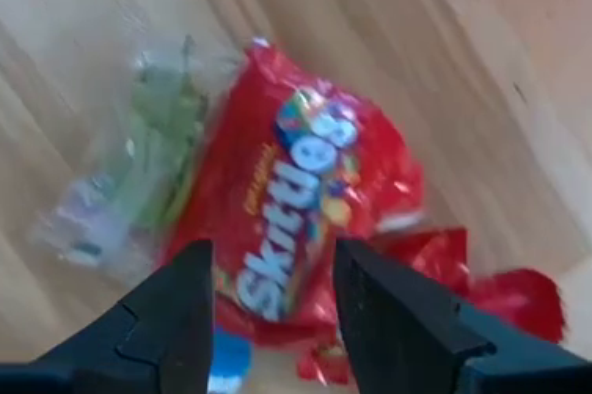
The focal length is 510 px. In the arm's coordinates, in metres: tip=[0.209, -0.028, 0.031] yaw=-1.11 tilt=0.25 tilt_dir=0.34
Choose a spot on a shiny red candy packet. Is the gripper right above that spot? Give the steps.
Shiny red candy packet: pixel (308, 171)
Where the gripper would land: (272, 234)
Offset right in the image ≈ 0.009 m
Offset up in the image ≈ 0.016 m
Image right, in the arm's axes = (cos(yaw), sin(yaw)) = (cos(-1.11), sin(-1.11)) = (0.445, -0.896)
Image up, in the arm's axes = (-sin(yaw), cos(yaw)) = (0.896, 0.445)
Move = offset right × image right + offset up × image up = 0.009 × (0.445, -0.896) + 0.016 × (0.896, 0.445) = (0.018, -0.001) m
Target = tip + move = (0.209, -0.028) + (0.018, -0.001) = (0.227, -0.029) m
Distance to move = √(0.018² + (-0.001)²) = 0.018 m
Lined up (within 0.02 m)? 0.018 < 0.02, so yes
